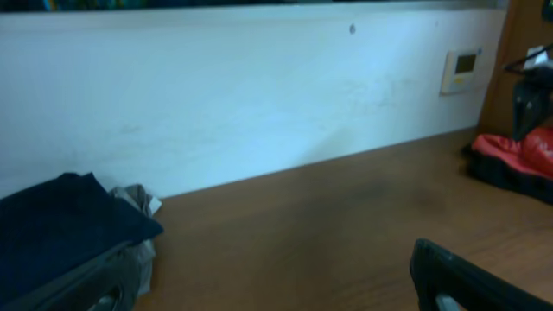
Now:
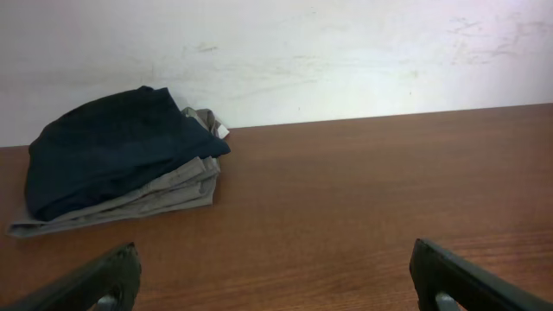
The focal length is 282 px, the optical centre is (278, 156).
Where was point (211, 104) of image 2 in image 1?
[140, 178]
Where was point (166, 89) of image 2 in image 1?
[91, 174]
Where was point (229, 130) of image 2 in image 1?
[161, 200]
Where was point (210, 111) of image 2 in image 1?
[140, 186]
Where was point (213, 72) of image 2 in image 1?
[139, 150]
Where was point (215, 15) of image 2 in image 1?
[135, 101]
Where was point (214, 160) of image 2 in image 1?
[148, 242]
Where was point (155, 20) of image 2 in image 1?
[72, 111]
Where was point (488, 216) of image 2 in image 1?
[384, 254]
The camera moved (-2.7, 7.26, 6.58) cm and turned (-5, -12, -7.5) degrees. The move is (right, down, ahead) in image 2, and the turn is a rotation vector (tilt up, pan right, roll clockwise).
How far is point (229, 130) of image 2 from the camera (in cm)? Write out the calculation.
Same point in image 1: (161, 200)
Lens distortion: small
Corrected for the turn = (161, 200) rotated by (5, 12, 7.5) degrees = (223, 162)
Disparity in y = 162 - 130 = 32 px
Pixels from centre = 162 - 156 = 6 px
Depth = (focal length × move down - pixels from centre × move ahead) / disparity = (282 × 7.26 - 6 × 6.58) / 32 = (2047.32 - 39.48) / 32 = 2007.84 / 32 = 62.7 cm
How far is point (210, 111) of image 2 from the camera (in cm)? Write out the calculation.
Same point in image 1: (140, 186)
Lens distortion: small
Corrected for the turn = (140, 186) rotated by (5, 12, 7.5) degrees = (207, 147)
Disparity in y = 147 - 111 = 36 px
Pixels from centre = 147 - 156 = -9 px
Depth = (focal length × move down - pixels from centre × move ahead) / disparity = (282 × 7.26 - (-9) × 6.58) / 36 = (2047.32 - (-59.22)) / 36 = 2106.54 / 36 = 58.5 cm
